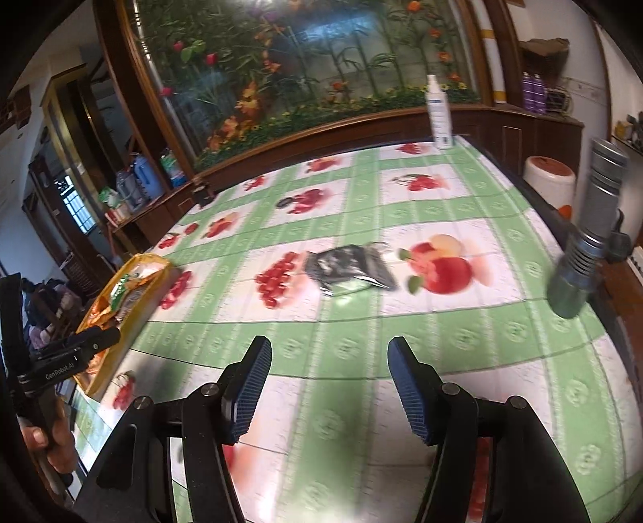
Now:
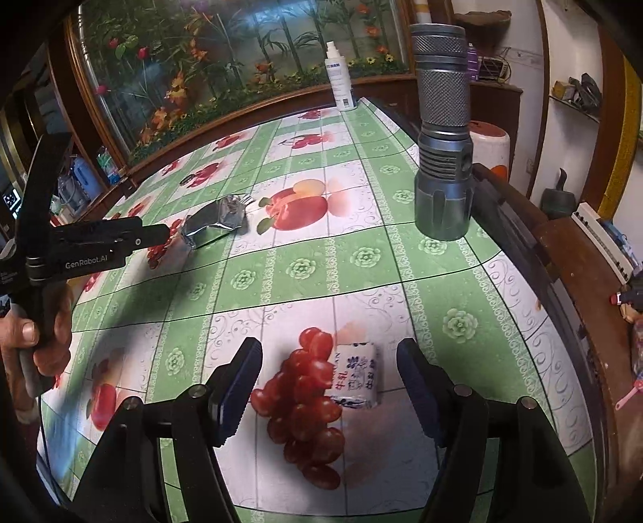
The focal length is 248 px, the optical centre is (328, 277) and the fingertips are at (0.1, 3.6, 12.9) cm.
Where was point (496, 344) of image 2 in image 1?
[597, 406]
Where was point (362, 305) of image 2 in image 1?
[517, 377]
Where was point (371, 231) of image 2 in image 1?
[517, 306]
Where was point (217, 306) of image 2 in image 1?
[380, 371]
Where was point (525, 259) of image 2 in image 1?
[621, 339]
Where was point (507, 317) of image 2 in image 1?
[605, 386]
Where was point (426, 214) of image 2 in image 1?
[559, 296]
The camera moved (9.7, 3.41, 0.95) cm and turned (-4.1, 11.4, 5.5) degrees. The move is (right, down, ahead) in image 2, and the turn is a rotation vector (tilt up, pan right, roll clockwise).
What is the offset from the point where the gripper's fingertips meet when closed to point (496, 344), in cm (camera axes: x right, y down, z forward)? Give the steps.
In image 1: (597, 406)
Lens distortion: too large to triangulate
Depth by eye ≈ 11.0 cm
Right of the camera ≈ 9.3 cm
Down from the camera ≈ 3.7 cm
From the fingertips = (right, down, depth) - fingertips = (9.3, 3.7, 11.0) - (0.1, 3.6, 12.9) = (9.2, 0.1, -1.9) cm
Is that point where the fingertips would close? no
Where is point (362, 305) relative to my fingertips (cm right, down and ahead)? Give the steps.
In image 1: (517, 377)
Lens distortion: too large to triangulate
Depth by eye ≈ 15.5 cm
Right of the camera = (x - centre x) * depth / focal length = (362 - 328) * 15.5 / 248 = 2.1 cm
Down from the camera = (y - centre y) * depth / focal length = (305 - 277) * 15.5 / 248 = 1.8 cm
From the fingertips = (right, down, depth) - fingertips = (2.1, 1.8, 15.5) - (0.1, 3.6, 12.9) = (2.0, -1.8, 2.6) cm
Is that point where the fingertips would close? no
